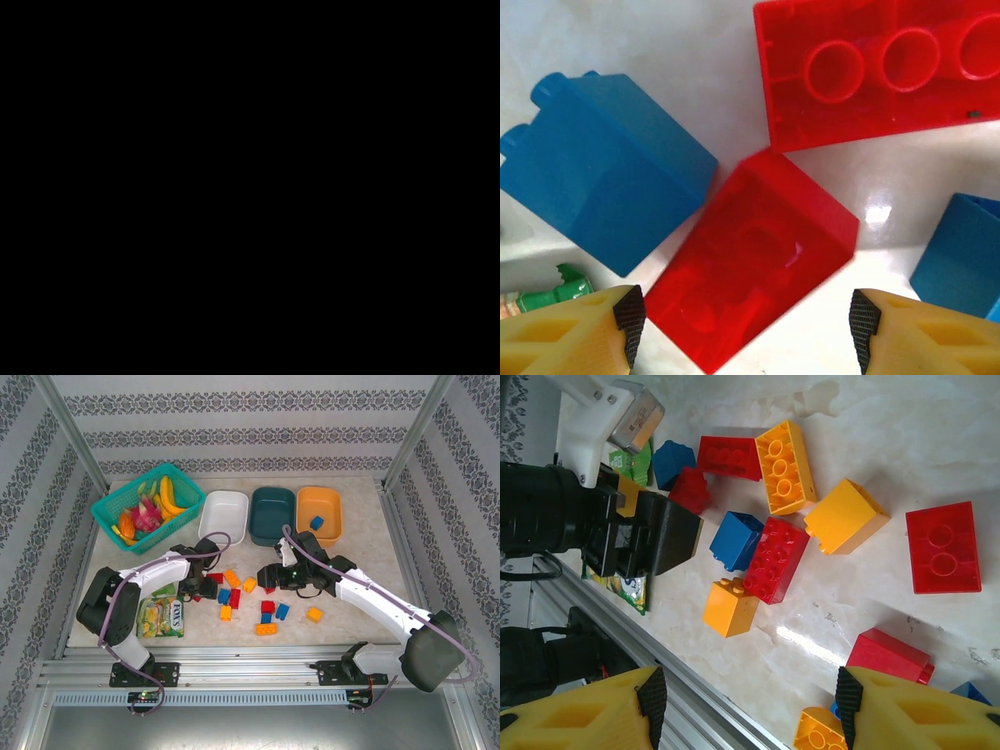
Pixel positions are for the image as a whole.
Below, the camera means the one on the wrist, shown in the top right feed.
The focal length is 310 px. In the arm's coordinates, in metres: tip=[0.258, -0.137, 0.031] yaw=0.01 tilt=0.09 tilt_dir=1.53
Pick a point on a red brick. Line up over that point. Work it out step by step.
Red brick: pixel (750, 266)
Where the gripper would land: (747, 302)
Gap right in the picture ≈ 0.000 m
Gap up in the picture ≈ 0.021 m
Picture right, in the arm's axes = (cos(yaw), sin(yaw)) = (cos(0.01), sin(0.01)) = (1.000, 0.010)
Picture up, in the arm's axes = (-sin(yaw), cos(yaw)) = (-0.010, 1.000)
Move = gap right · picture right + gap up · picture up = 0.000 · (1.000, 0.010) + 0.021 · (-0.010, 1.000) = (0.000, 0.021) m
Target = tip + move = (0.258, -0.137) + (0.000, 0.021) = (0.258, -0.116) m
Length of the move = √(0.000² + 0.021²) = 0.021 m
Already lined up (within 0.02 m)? 0.021 ≥ 0.02, so no
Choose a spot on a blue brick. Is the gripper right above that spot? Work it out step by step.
Blue brick: pixel (601, 187)
Where the gripper would land: (747, 302)
Gap right in the picture ≈ -0.034 m
Gap up in the picture ≈ 0.041 m
Picture right, in the arm's axes = (cos(yaw), sin(yaw)) = (cos(0.01), sin(0.01)) = (1.000, 0.010)
Picture up, in the arm's axes = (-sin(yaw), cos(yaw)) = (-0.010, 1.000)
Move = gap right · picture right + gap up · picture up = -0.034 · (1.000, 0.010) + 0.041 · (-0.010, 1.000) = (-0.034, 0.041) m
Target = tip + move = (0.258, -0.137) + (-0.034, 0.041) = (0.224, -0.096) m
Length of the move = √((-0.034)² + 0.041²) = 0.053 m
Lined up (within 0.02 m)? 0.053 ≥ 0.02, so no
